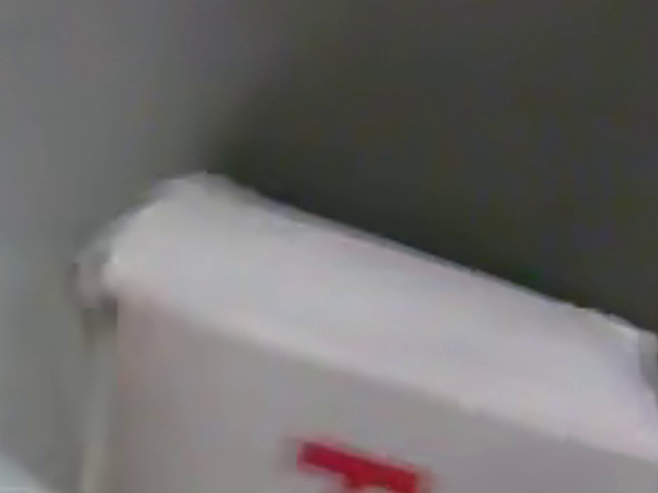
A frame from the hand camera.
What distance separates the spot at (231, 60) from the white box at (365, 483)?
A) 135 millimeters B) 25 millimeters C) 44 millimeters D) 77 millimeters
C)
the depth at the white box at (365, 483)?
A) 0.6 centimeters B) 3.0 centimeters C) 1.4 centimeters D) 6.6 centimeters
D)
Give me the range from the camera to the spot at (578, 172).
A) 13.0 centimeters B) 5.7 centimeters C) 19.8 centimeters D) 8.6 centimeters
D)
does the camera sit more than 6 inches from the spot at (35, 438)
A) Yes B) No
B)
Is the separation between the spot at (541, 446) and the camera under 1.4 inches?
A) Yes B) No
B)
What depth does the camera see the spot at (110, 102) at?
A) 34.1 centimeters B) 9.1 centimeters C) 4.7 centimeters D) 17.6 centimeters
B)
